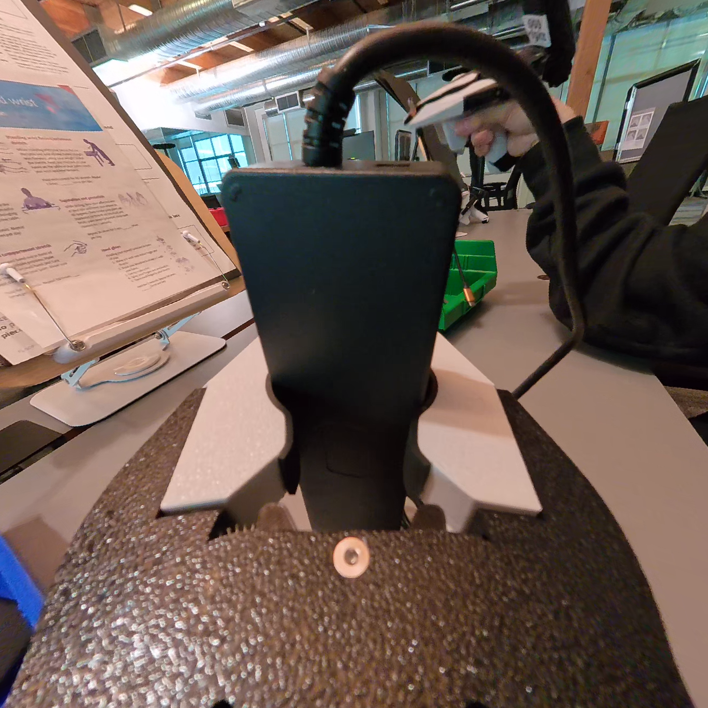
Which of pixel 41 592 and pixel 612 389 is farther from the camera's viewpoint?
pixel 612 389

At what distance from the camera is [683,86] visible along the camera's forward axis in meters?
1.16

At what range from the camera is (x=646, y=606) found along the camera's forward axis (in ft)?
0.16

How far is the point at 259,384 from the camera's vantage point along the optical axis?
0.307ft

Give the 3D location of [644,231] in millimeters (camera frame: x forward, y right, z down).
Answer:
(317, 310, -131)

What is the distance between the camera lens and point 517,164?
0.40 metres

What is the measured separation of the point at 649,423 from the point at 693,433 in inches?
1.08

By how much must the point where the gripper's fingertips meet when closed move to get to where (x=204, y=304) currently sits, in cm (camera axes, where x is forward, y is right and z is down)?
(25.9, -20.7, -5.5)

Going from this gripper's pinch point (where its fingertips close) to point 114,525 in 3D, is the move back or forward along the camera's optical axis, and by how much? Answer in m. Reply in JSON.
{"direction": "back", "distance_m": 0.095}

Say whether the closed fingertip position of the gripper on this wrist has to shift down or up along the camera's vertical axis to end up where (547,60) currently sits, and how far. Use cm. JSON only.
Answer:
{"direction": "up", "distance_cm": 30.7}

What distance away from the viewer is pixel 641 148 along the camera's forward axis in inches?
53.09

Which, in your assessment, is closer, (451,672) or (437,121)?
(451,672)

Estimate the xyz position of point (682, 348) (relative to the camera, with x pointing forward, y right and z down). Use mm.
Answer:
(295, 326, -6)

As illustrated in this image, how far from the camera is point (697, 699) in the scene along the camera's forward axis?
0.13 meters

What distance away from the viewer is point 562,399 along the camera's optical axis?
0.30m

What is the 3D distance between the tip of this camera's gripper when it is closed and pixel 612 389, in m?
0.31

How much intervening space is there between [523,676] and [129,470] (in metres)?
0.08

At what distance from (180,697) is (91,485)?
330 millimetres

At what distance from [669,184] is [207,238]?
1.37 m

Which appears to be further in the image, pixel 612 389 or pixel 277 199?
pixel 612 389

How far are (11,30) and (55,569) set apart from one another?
582 mm

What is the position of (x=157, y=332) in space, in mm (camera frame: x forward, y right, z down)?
(505, -334, -36)

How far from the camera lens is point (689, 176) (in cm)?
88.1

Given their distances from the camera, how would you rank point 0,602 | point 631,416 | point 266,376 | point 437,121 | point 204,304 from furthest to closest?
point 204,304 > point 437,121 > point 631,416 > point 0,602 > point 266,376

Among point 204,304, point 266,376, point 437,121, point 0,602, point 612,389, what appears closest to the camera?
point 266,376

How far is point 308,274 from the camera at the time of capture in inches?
2.47

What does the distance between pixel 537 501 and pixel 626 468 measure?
0.24m
